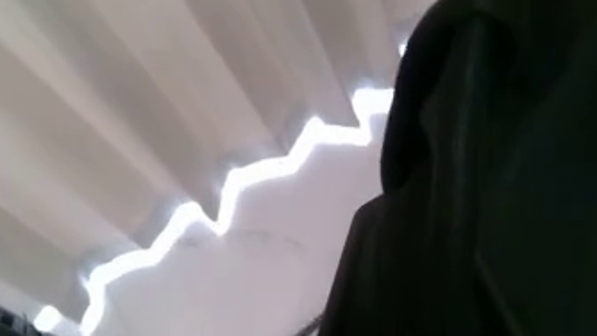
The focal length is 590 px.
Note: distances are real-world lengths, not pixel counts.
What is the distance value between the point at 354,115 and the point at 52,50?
2.291ft

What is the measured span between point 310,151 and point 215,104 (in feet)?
0.927

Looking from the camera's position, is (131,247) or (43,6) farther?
(131,247)

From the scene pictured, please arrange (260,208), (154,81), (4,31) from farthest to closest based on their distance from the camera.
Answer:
(260,208), (154,81), (4,31)

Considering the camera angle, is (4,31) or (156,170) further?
(156,170)

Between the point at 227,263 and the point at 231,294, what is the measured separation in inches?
3.12

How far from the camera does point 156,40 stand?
1158mm

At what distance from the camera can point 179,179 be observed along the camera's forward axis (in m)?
1.340

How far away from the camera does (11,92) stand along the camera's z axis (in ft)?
3.465

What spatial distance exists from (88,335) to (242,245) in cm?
40.3

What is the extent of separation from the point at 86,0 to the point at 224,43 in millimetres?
274

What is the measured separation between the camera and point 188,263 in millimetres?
1381

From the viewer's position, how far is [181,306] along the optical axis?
131.9 centimetres

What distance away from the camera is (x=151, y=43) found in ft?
3.806

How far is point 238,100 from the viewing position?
4.319ft

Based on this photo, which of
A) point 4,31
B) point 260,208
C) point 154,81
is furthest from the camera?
point 260,208

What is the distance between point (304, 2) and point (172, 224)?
593mm

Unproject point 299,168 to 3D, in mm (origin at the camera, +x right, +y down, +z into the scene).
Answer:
(2, 6, 1454)

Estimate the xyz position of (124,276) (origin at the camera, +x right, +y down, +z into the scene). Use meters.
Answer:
(-0.415, 0.261, 1.400)

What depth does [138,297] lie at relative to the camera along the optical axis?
4.467 ft

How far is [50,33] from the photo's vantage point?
3.425 ft

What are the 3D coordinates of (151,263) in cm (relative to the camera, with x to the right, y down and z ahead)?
(-35.2, 23.2, 140.1)
